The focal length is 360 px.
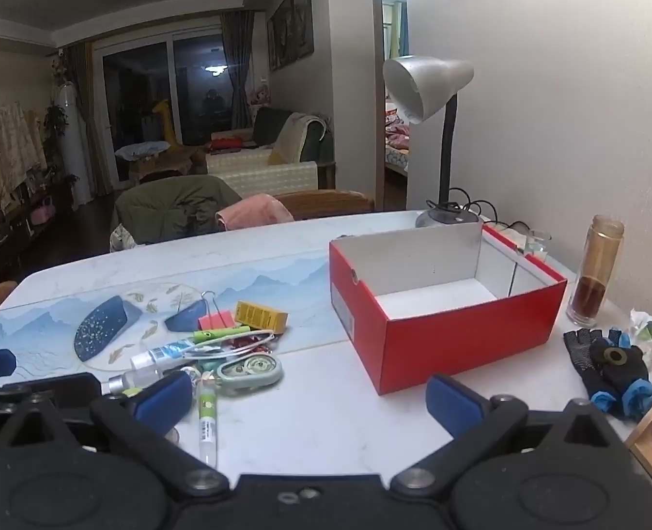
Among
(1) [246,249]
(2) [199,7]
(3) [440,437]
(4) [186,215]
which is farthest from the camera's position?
(2) [199,7]

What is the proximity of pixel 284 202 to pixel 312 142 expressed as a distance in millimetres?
1447

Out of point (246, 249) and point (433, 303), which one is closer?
point (433, 303)

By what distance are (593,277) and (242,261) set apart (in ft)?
2.172

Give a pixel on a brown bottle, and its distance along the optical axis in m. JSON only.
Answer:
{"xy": [595, 271], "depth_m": 0.464}

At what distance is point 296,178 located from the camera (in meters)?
2.261

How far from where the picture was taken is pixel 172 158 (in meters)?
3.815

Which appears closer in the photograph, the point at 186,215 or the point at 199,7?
the point at 186,215

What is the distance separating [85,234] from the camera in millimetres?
3099

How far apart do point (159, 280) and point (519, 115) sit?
0.963 m

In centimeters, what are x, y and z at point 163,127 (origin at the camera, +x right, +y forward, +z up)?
(-224.0, 445.8, 197.5)

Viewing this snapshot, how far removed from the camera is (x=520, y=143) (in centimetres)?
82.8

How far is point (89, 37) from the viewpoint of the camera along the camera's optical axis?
329.1 cm

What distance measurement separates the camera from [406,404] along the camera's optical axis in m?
0.393

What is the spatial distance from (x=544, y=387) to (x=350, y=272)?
30.4 centimetres

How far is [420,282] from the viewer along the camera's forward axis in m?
0.614

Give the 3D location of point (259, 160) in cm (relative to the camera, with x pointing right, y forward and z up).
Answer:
(-53.7, 286.7, 86.6)

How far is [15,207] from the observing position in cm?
274.5
